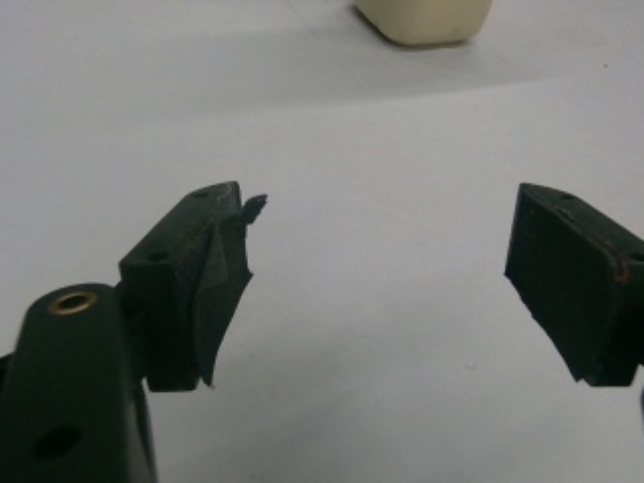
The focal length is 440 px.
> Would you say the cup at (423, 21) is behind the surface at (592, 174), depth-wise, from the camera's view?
yes
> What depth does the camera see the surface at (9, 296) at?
About 0.146m from the camera.
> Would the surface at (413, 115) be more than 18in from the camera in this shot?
no
